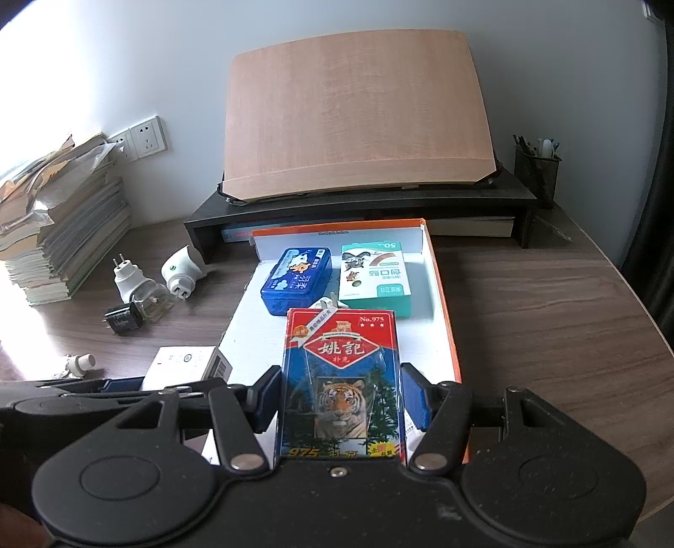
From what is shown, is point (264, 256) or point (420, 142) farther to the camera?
point (264, 256)

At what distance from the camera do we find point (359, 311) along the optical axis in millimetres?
156

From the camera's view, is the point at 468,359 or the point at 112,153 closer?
the point at 468,359

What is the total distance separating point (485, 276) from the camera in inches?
13.69

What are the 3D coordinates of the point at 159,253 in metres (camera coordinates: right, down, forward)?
(-0.340, -0.078, 0.521)

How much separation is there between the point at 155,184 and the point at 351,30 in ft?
1.720

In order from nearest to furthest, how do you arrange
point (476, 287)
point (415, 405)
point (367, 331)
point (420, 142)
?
point (415, 405) < point (367, 331) < point (476, 287) < point (420, 142)

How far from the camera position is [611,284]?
11.92 inches

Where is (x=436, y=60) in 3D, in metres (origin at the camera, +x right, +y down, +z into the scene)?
(0.142, -0.346, 0.355)

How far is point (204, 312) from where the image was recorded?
0.369 meters

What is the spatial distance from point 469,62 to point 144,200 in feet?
2.400

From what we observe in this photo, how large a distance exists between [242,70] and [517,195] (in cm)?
45.9

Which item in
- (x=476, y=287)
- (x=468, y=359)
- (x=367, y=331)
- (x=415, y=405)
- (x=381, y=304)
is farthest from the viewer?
(x=476, y=287)

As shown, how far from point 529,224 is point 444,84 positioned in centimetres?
23.3

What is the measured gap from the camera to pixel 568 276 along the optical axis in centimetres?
32.8

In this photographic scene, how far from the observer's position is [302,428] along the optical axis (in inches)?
4.54

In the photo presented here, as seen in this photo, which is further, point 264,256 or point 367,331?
point 264,256

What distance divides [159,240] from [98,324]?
244 mm

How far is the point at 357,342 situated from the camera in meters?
0.144

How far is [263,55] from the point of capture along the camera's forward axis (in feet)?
1.283

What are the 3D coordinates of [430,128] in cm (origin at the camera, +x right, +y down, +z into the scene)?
(12.3, -22.6, 37.2)

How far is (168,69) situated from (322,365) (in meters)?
0.654

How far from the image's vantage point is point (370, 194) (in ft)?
1.250
